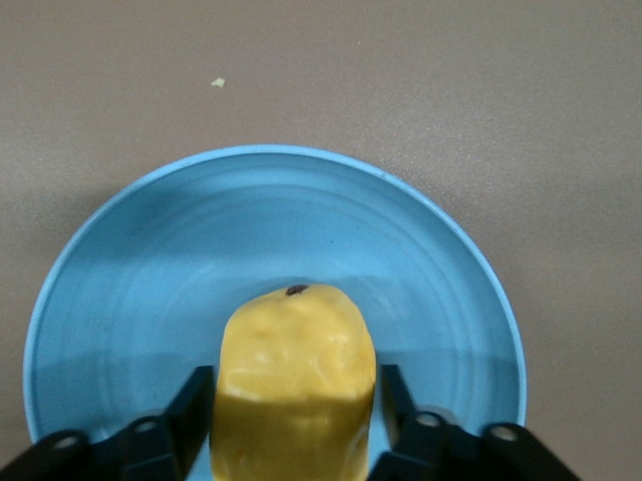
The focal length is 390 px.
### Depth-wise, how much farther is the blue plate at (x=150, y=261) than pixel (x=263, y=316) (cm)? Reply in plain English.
The gap is 2.3cm.

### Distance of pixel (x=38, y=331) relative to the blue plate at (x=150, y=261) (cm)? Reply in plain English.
4.9cm

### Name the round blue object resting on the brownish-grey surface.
a plate or shallow bowl

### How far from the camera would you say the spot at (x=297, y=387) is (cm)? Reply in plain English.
12.8cm from the camera.

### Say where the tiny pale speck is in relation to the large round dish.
on the surface beyond the dish

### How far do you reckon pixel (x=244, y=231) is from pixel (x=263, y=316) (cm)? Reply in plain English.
4.1cm or so.

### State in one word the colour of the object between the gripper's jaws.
yellow

